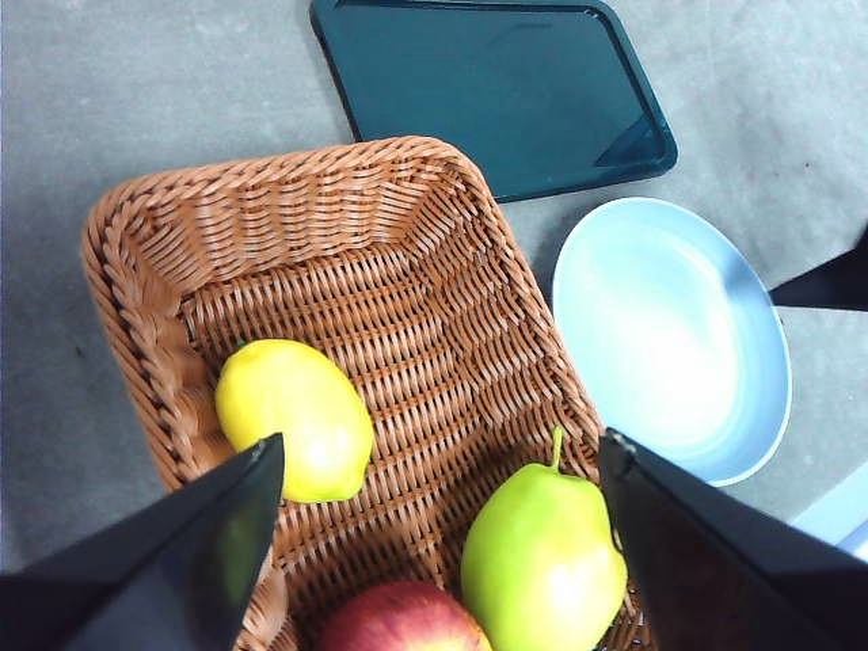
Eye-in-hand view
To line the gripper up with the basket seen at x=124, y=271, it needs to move 12.8 cm left.
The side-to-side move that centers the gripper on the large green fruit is 4.3 cm right.
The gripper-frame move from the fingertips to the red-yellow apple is 1.6 cm left, 11.7 cm down and 6.5 cm forward.
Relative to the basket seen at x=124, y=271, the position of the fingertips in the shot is lower.
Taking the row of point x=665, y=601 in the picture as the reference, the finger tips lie above it.
